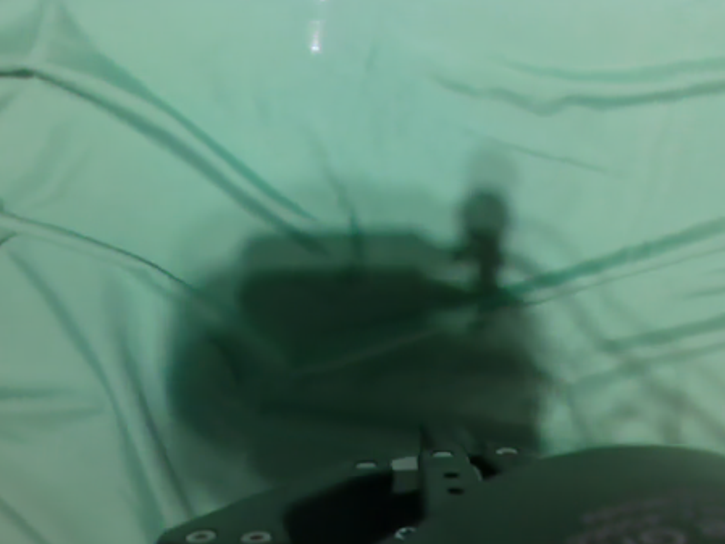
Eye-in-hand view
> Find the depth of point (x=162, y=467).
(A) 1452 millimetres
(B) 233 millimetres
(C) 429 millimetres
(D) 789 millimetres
C
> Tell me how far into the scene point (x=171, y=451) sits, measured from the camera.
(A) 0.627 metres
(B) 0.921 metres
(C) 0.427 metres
C
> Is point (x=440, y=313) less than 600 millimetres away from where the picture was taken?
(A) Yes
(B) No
A
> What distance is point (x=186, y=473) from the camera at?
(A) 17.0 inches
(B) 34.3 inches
A
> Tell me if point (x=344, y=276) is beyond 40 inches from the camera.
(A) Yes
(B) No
B
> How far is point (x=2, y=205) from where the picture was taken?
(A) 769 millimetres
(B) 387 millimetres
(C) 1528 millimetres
B
